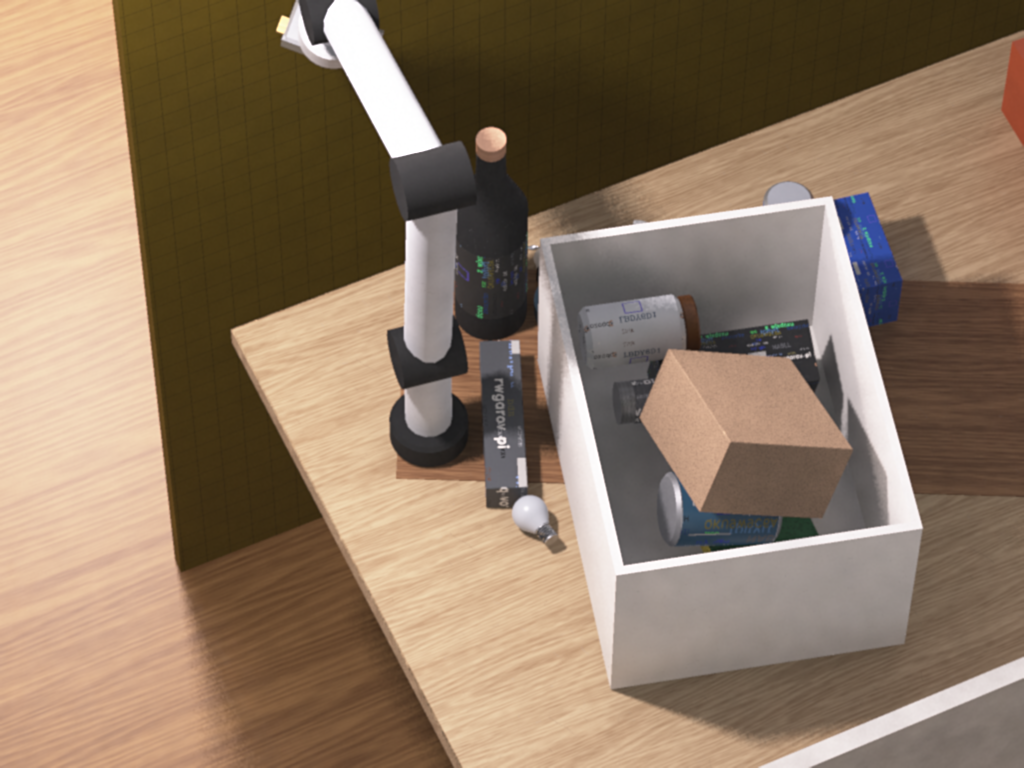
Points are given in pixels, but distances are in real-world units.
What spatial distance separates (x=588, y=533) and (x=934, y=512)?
378mm

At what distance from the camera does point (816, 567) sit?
13.943 ft

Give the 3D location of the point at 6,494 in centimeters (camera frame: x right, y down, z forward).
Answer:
(-63.2, 13.8, 549.6)

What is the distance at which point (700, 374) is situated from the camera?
4311 mm

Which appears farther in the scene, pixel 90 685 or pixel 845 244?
pixel 90 685

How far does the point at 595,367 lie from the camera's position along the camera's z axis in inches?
173.93

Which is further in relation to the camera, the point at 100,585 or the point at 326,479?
the point at 100,585

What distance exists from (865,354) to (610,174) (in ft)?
2.88

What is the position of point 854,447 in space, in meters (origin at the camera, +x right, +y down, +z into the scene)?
(0.349, 0.065, 4.475)

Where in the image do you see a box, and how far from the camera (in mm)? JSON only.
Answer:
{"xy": [745, 434], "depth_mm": 4242}

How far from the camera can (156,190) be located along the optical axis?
4.78 m

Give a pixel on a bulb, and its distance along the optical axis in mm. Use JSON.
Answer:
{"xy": [534, 518], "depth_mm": 4452}

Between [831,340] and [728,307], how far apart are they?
118 millimetres

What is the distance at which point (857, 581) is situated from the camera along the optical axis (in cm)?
428.7

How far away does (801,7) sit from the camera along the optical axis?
5.06 m

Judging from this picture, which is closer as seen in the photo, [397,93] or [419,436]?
[397,93]

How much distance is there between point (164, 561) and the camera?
17.858 ft

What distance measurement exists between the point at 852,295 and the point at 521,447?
381mm

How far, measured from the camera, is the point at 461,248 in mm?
4494
